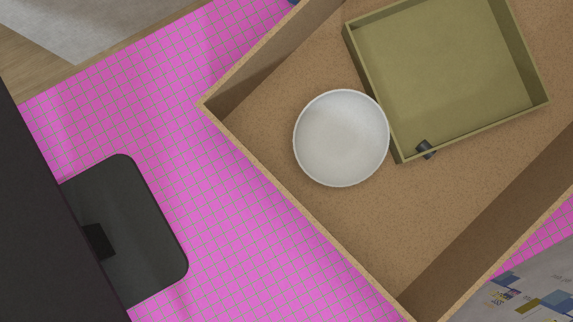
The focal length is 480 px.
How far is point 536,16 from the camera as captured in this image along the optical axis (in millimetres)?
764

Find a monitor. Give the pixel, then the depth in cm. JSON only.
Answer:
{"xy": [70, 253], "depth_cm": 58.5}

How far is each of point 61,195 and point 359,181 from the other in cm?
41.6

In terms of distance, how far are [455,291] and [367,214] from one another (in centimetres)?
18.7

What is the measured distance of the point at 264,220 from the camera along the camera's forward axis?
751 millimetres

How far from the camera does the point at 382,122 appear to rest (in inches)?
27.98

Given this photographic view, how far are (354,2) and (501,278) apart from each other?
672 mm

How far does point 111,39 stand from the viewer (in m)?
1.414

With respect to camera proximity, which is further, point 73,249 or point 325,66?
point 325,66

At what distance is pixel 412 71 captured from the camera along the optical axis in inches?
29.80

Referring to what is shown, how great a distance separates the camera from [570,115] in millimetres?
756

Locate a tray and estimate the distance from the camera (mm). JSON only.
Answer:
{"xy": [444, 69], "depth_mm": 757}

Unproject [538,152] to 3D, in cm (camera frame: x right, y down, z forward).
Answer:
(39.4, -1.3, 75.3)

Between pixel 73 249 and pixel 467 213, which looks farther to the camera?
pixel 467 213

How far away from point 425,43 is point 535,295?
0.509m

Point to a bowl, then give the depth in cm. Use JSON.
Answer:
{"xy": [341, 138], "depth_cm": 73.2}

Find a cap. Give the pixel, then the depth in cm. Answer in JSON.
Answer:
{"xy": [424, 147], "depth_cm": 73.0}

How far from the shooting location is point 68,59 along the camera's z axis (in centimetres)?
139.6

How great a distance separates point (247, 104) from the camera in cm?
75.7

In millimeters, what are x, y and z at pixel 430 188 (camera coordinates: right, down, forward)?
(224, 42, 750)

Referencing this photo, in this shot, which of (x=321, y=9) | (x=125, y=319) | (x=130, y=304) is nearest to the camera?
(x=125, y=319)
